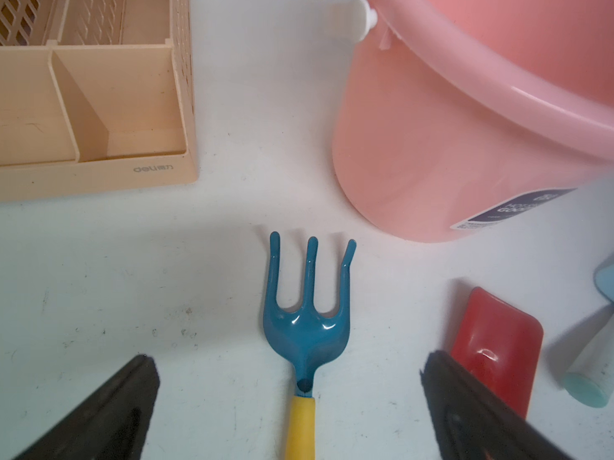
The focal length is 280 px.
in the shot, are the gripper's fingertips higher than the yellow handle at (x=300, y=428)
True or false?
True.

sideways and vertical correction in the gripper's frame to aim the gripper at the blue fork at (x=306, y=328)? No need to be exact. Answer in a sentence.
It's 0.01 meters right and 0.09 meters down in the gripper's frame.

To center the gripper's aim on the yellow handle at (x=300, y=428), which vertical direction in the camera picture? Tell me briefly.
Down in the wrist-cam view.

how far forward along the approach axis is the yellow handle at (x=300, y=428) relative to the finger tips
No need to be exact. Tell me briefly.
0.04 meters more.

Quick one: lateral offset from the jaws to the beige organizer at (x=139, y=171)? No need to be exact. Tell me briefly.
Around 0.13 meters left.

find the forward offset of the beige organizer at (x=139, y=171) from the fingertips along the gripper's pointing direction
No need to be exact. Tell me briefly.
The beige organizer at (x=139, y=171): 0.16 meters.

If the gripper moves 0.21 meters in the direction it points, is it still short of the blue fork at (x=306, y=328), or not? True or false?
false

